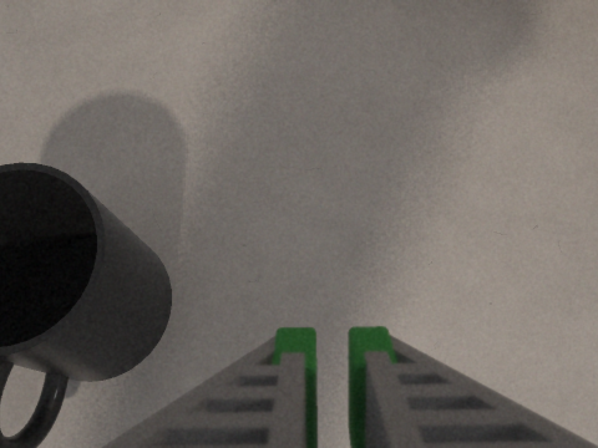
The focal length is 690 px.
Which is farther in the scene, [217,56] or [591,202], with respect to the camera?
[217,56]

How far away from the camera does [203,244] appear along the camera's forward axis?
0.34 meters

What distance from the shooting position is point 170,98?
0.37 m

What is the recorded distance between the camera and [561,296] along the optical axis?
1.028 feet

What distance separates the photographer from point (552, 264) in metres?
0.32

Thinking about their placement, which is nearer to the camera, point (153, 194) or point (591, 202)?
point (591, 202)

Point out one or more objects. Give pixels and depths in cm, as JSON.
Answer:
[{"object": "mug", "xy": [28, 280], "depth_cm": 33.4}]

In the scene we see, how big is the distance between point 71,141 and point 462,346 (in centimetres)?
22.5

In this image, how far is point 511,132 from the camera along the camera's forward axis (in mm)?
342

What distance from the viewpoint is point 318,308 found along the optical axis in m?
0.32

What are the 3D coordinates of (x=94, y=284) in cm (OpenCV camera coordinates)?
(-7.3, 2.1, 24.7)

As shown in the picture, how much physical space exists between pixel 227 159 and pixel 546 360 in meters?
0.18

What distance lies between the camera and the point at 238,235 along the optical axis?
34.0 cm

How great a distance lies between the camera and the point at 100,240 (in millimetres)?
252

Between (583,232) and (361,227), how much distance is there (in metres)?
0.10

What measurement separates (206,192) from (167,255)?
37mm

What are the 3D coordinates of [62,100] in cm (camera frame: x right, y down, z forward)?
(-12.7, -6.7, 37.5)

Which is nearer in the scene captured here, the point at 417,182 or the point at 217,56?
the point at 417,182
